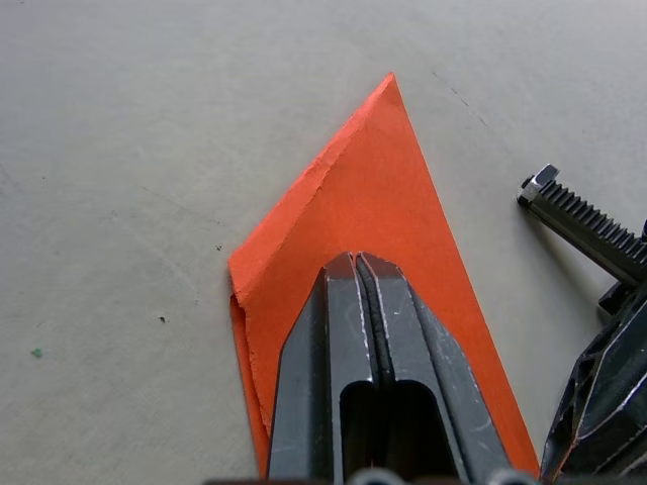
Looking at this photo, what's the depth of the surface at x=167, y=53, in cm?
Answer: 11.0 centimetres.
Which is farther out, the surface at x=212, y=133 or the surface at x=334, y=95?
Answer: The surface at x=334, y=95.
Looking at this photo, is the surface at x=593, y=345 or the surface at x=283, y=233 farther from where the picture was taken?
Answer: The surface at x=593, y=345.
Let me know whether the surface at x=300, y=315 is farther from the camera than 20 centimetres.
Answer: No.
